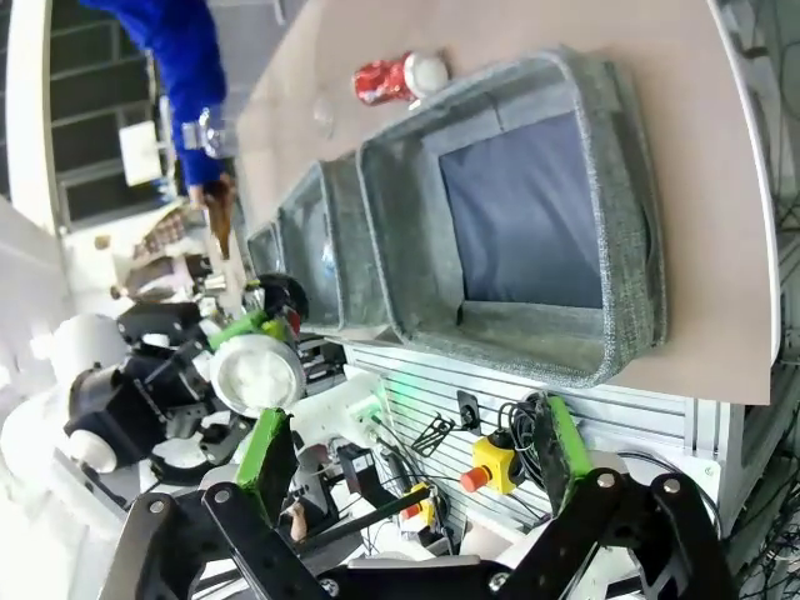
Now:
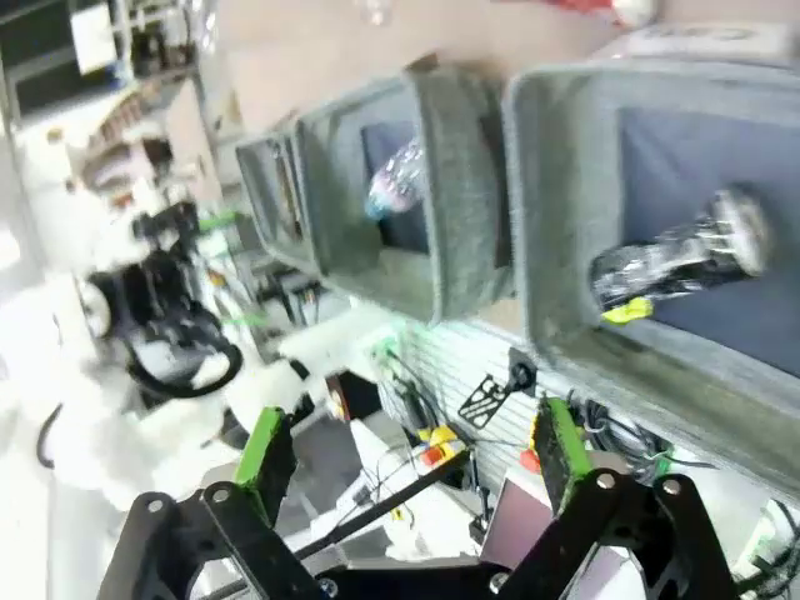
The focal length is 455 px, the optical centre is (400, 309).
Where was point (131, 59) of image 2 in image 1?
[175, 176]
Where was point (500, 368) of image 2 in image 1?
[454, 413]
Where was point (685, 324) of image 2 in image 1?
[506, 298]
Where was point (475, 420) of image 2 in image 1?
[424, 451]
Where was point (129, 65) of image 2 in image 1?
[173, 182]
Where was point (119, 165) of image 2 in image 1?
[162, 277]
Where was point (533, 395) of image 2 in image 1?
[478, 433]
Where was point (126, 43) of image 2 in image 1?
[171, 160]
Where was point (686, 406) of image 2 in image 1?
[497, 349]
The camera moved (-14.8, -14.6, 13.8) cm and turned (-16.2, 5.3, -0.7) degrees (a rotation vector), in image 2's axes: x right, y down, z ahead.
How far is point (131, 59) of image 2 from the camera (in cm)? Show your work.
Match in image 1: (175, 176)
Lens distortion: too large to triangulate
Depth: about 378.4 cm
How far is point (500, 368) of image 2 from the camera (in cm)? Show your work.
Match in image 1: (454, 413)
Lens distortion: small
Corrected for the turn = (454, 413) rotated by (16.2, -5.3, 0.7) degrees = (410, 283)
Shift in x = 410 - 500 = -90 px
Pixels from centre = 410 - 400 = 10 px
Depth = (focal length * move right - pixels from centre * move ahead) / shift = (455 * (-14.8) - 10 * 13.8) / (-90) = (-6734 - 138) / (-90) = -6872 / (-90) = 76.4 cm
